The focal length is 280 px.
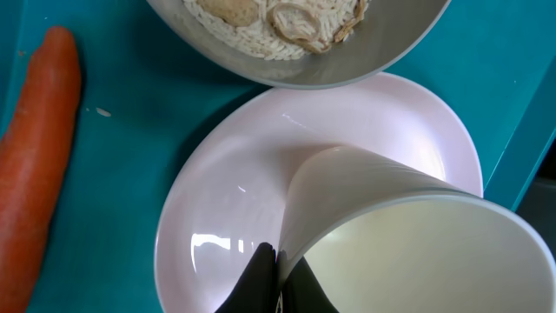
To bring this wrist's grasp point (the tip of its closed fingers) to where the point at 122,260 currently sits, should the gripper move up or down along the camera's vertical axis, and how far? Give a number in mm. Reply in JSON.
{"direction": "down", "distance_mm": 20}

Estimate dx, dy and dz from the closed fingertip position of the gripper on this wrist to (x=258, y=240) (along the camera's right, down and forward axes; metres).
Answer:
(-0.011, 0.013, 0.065)

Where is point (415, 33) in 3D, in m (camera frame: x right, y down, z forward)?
(0.051, -0.046, 0.103)

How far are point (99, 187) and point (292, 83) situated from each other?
105 mm

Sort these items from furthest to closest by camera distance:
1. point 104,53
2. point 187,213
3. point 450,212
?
1. point 187,213
2. point 104,53
3. point 450,212

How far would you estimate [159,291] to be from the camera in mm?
135

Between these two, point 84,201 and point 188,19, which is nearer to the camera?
point 188,19

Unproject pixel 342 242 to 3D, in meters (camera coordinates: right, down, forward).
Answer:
(0.033, 0.043, 0.143)

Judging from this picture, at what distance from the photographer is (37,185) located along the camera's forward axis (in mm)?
114

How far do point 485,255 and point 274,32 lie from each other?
11.5 centimetres

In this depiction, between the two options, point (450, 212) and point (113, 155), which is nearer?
point (450, 212)

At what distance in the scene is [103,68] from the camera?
122mm

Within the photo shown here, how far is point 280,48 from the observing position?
125mm

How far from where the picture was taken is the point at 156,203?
143 mm

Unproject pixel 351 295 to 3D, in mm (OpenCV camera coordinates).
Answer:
(31, 58, 119)

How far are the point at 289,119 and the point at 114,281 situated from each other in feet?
0.411

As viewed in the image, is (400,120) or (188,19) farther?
(400,120)

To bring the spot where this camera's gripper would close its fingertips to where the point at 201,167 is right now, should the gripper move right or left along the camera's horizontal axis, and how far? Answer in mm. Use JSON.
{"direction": "left", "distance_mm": 35}

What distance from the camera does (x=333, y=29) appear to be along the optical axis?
12.7 cm

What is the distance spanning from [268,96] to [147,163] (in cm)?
6.8

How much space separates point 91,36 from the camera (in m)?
0.117

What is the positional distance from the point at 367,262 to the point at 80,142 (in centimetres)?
14.2

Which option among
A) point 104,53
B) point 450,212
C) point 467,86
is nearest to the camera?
point 450,212

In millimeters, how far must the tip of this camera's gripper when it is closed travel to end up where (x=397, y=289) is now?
56

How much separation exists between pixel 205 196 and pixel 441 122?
131 millimetres

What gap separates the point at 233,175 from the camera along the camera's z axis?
14.5cm

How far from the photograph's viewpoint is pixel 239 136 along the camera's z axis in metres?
0.134
